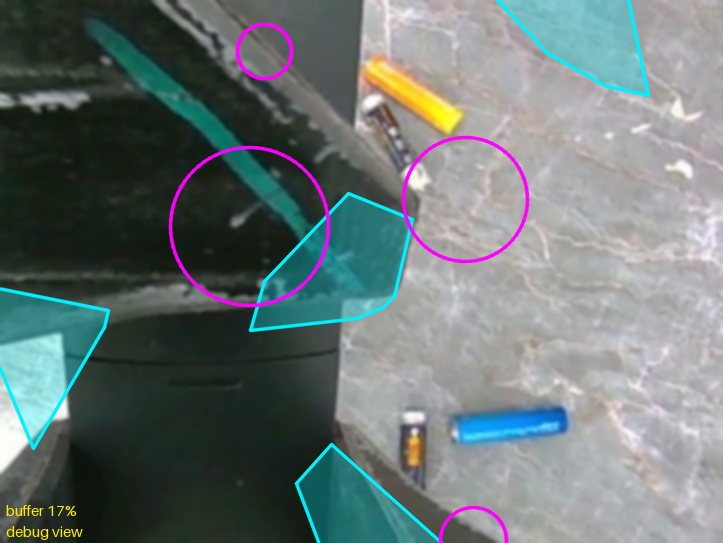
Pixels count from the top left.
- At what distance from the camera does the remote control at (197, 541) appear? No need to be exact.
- 13 cm.
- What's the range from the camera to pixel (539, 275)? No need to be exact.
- 37 cm.
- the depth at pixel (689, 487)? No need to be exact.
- 36 cm.
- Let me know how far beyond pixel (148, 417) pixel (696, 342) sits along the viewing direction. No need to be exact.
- 25 cm.
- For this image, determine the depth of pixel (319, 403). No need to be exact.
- 13 cm.
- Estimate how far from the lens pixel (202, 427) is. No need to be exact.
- 12 cm.
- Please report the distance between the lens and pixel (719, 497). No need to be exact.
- 36 cm.
